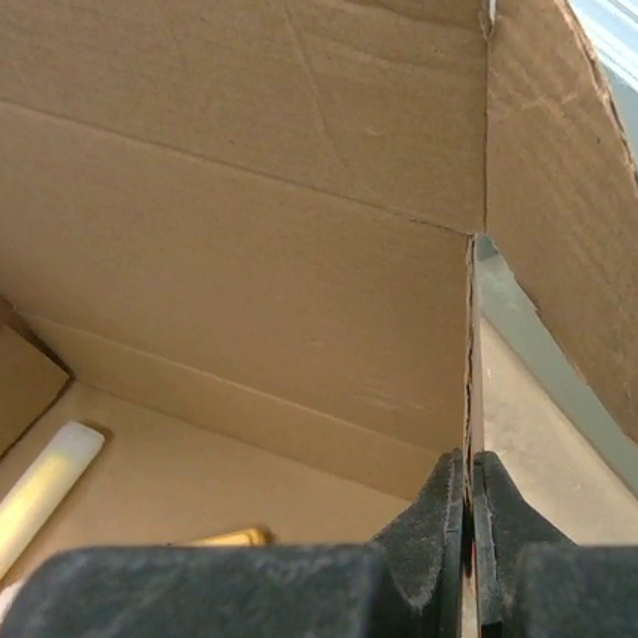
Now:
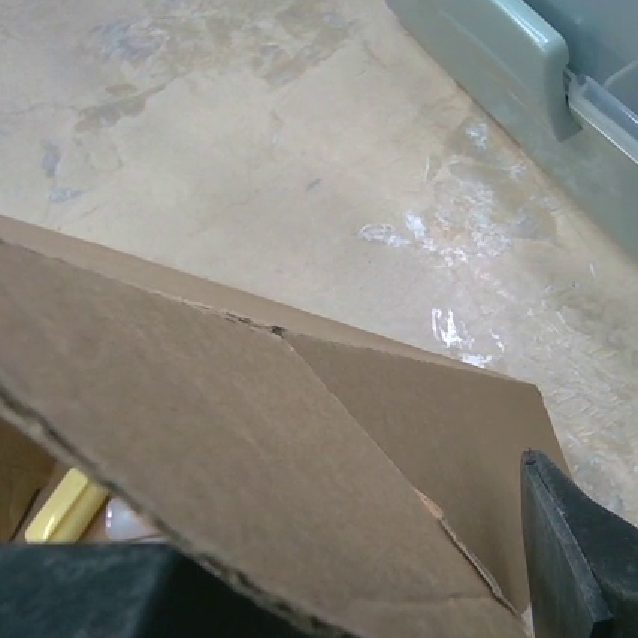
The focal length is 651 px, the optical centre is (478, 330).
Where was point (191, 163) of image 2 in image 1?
hidden
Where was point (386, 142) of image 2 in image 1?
hidden
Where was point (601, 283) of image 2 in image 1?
[497, 386]
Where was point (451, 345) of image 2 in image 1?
hidden
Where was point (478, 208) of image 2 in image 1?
hidden
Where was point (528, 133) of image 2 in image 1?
hidden
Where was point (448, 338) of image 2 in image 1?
hidden
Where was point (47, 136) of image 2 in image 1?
out of view
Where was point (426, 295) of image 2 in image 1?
hidden
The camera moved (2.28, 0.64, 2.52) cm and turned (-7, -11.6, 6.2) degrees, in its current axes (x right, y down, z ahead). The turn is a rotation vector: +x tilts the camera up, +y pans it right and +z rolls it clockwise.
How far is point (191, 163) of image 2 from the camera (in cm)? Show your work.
In image 1: hidden, so can't triangulate
Depth ≈ 43.8 cm
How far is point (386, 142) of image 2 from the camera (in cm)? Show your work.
In image 1: hidden, so can't triangulate
Depth ≈ 41.3 cm
